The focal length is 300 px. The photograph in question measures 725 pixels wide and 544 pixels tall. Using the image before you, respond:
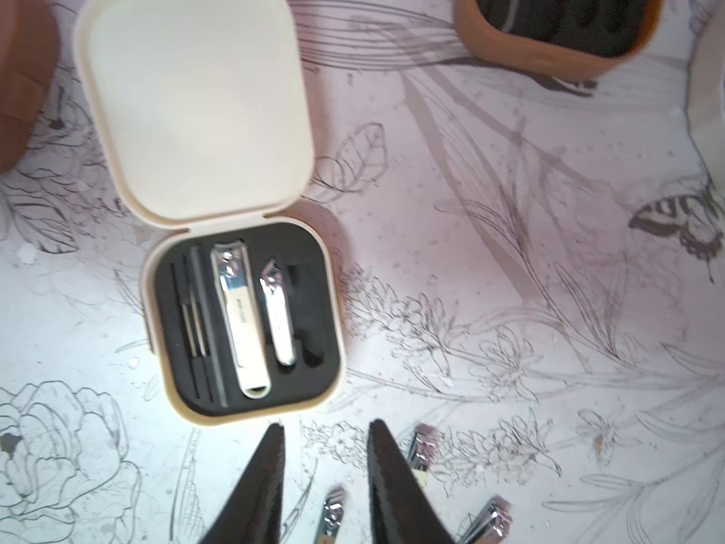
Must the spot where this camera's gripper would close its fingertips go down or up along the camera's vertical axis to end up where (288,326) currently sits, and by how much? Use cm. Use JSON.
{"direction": "up", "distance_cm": 2.0}

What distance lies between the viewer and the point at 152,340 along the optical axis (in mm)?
159

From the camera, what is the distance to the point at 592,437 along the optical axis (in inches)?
8.65

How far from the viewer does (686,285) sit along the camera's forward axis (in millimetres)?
218

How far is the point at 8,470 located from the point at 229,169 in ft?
0.749

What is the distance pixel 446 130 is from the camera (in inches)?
7.46

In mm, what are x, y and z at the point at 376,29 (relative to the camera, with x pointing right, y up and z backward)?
(7, 133, -179)

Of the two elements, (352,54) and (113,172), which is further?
(352,54)

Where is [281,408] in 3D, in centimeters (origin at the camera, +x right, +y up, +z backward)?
(-4.9, -7.5, -17.7)

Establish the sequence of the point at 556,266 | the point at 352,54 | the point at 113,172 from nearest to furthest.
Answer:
1. the point at 113,172
2. the point at 352,54
3. the point at 556,266

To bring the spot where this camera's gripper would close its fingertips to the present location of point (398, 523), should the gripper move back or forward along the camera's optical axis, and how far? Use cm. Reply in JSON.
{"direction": "back", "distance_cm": 3.0}

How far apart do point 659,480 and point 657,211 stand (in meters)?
0.165

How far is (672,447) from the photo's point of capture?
228 mm

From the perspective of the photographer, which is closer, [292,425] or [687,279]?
[292,425]

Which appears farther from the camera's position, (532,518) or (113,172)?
(532,518)

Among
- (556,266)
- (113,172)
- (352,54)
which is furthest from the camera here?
(556,266)

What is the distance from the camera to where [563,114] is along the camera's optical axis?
0.652 ft

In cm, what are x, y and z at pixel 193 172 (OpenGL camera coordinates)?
(-9.4, 5.2, -15.9)

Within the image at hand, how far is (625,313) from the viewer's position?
0.705ft

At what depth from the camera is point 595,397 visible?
218mm

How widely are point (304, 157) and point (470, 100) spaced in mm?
106

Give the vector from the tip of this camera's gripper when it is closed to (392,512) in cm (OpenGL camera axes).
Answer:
(1.7, -0.2, 2.5)

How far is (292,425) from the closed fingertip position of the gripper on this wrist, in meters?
0.112

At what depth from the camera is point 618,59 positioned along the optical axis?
18.2 centimetres

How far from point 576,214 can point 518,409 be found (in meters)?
0.120

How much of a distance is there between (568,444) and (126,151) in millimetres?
316

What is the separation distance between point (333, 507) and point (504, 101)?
0.258 m
